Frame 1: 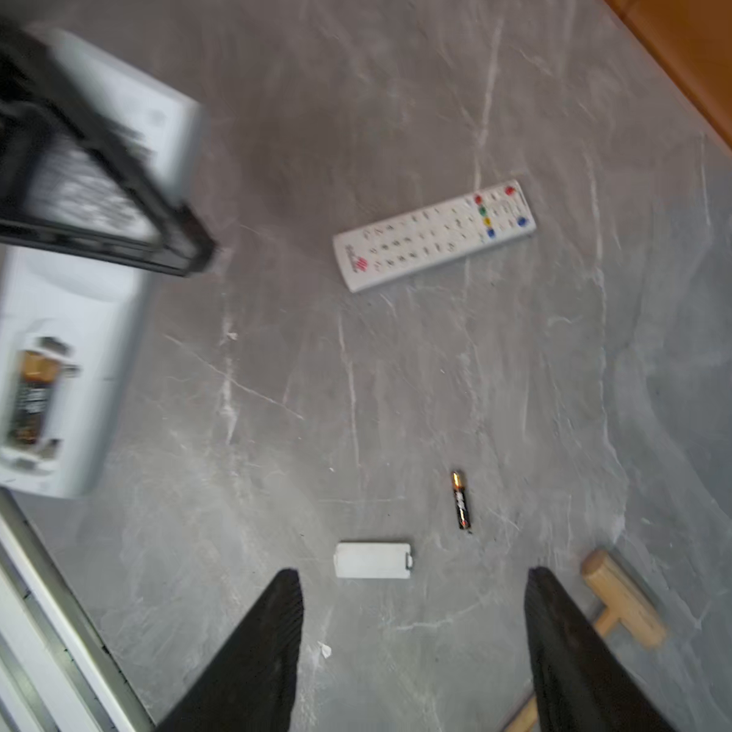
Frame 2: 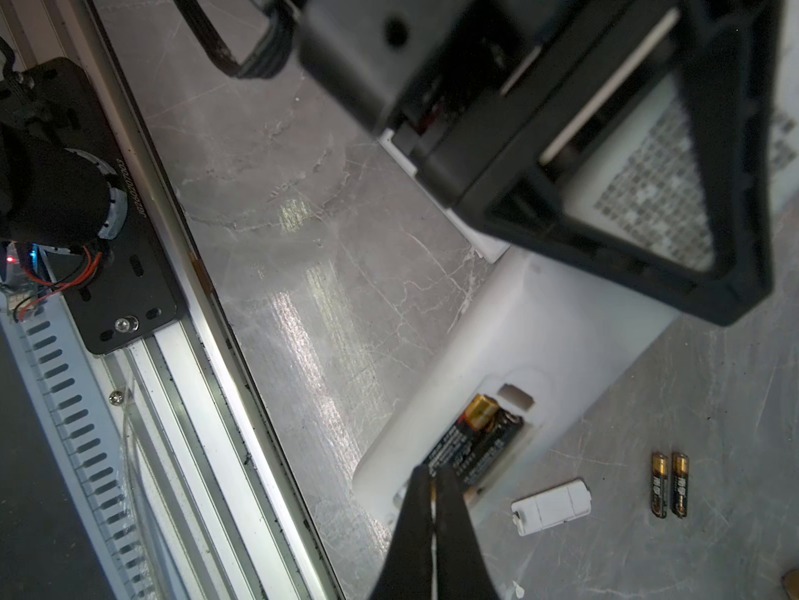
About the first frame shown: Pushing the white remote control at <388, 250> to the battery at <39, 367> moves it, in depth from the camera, closer
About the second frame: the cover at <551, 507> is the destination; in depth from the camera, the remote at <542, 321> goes farther
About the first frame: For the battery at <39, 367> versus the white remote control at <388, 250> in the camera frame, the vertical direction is down.
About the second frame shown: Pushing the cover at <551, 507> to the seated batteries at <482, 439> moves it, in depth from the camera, closer
